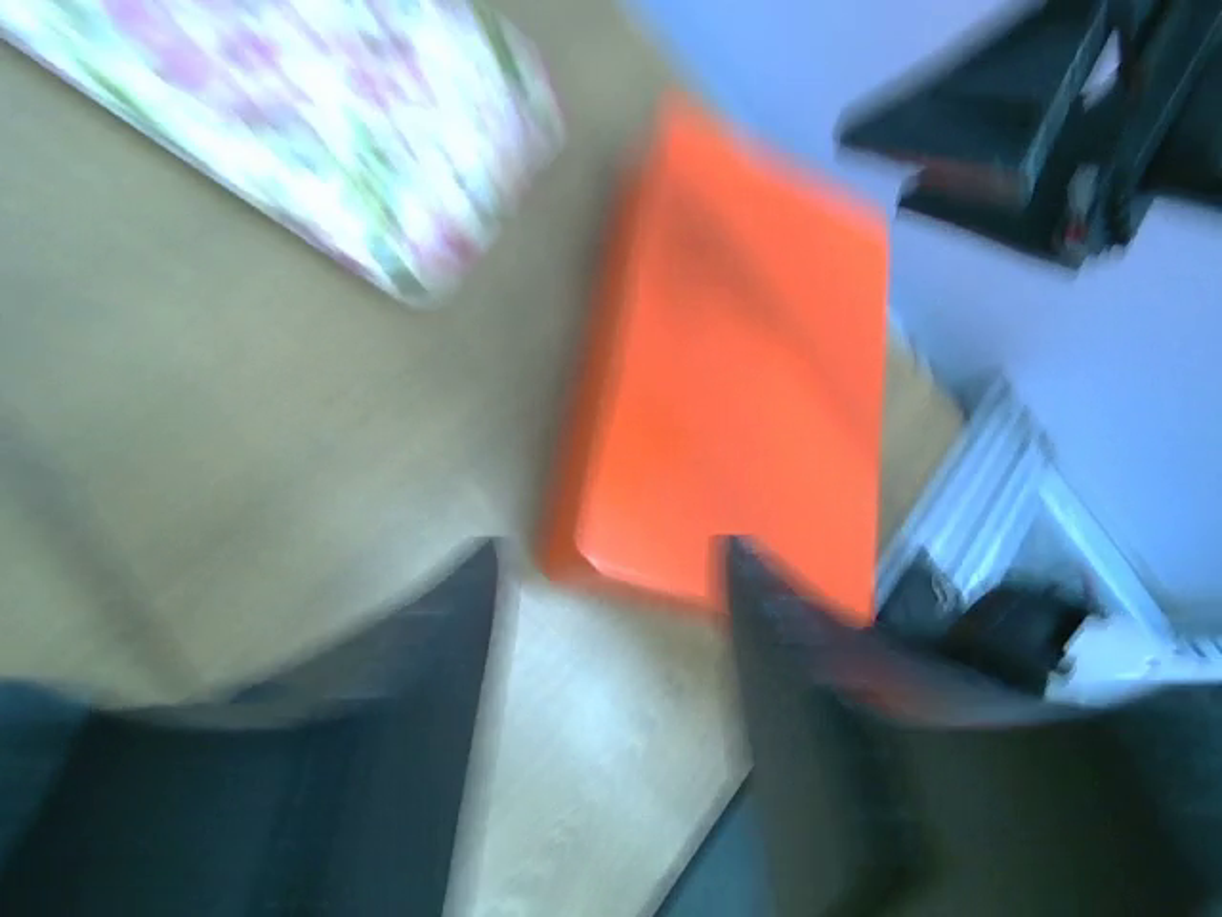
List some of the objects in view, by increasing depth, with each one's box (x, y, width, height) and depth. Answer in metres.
1. orange box: [540, 96, 348, 527], 0.461 m
2. floral fabric pouch: [0, 0, 561, 304], 0.474 m

